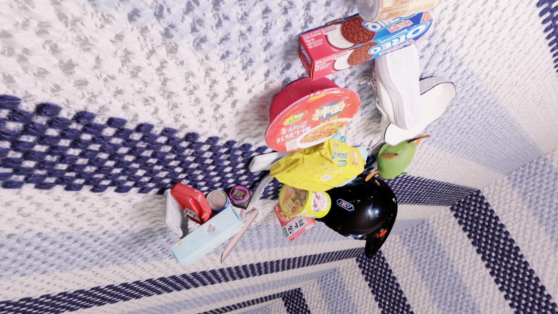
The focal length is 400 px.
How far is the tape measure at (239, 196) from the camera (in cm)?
100.5
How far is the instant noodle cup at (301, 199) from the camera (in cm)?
112.7
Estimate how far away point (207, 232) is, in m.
0.933
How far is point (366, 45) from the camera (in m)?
0.608
